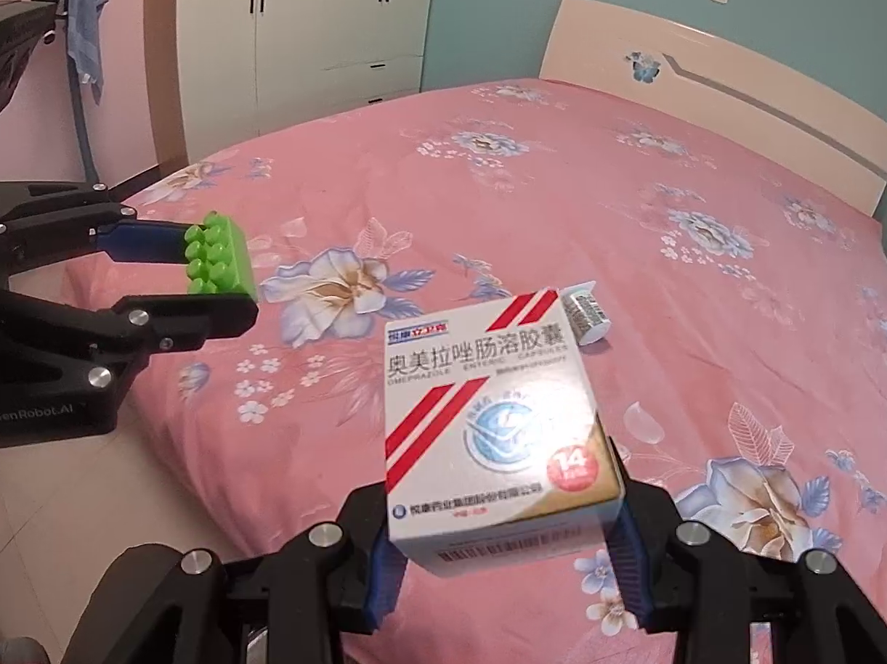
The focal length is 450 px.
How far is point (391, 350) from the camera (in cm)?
10.0
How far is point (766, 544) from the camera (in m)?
0.39
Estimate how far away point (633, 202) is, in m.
0.97
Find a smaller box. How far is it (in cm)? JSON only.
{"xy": [502, 468], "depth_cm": 7.9}
